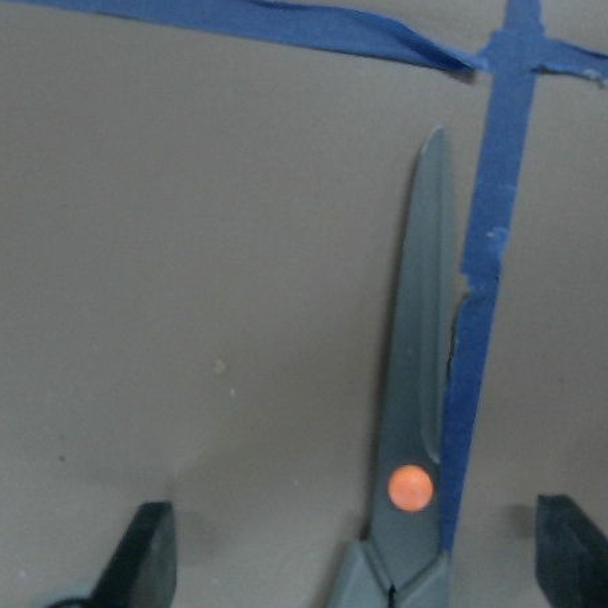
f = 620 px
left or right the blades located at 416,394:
right
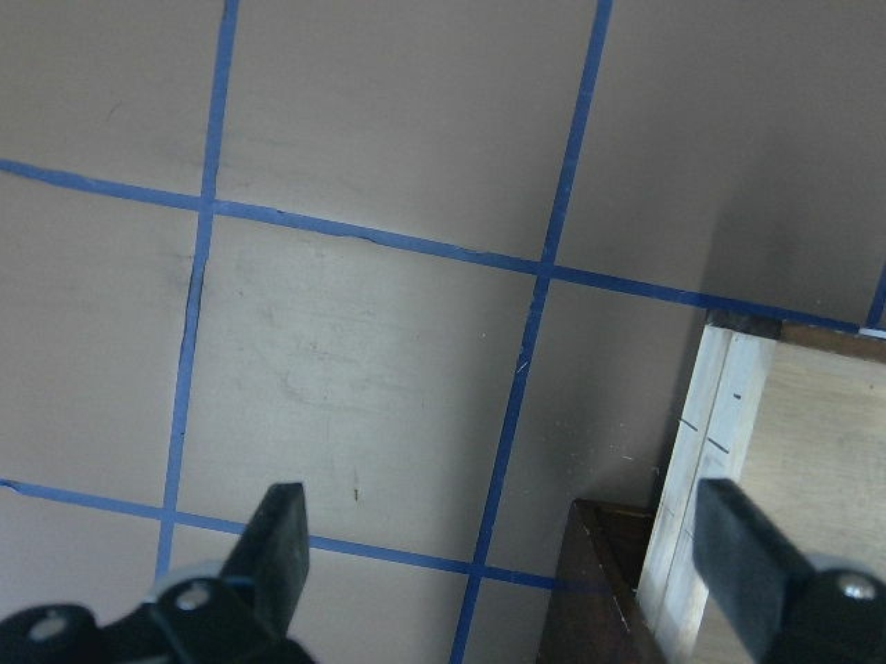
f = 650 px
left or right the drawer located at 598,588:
right
